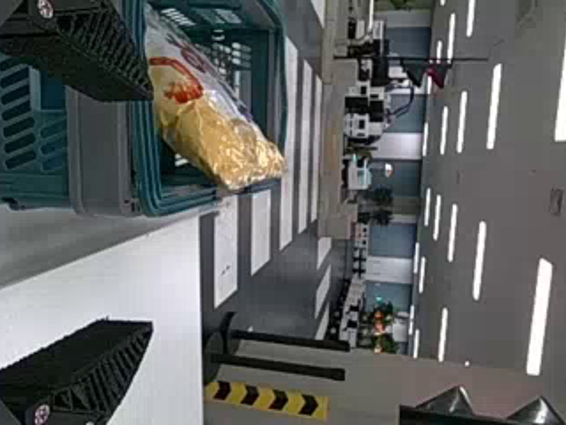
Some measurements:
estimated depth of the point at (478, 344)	5.74 meters.
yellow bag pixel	(211, 133)
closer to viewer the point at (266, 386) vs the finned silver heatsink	Not visible.
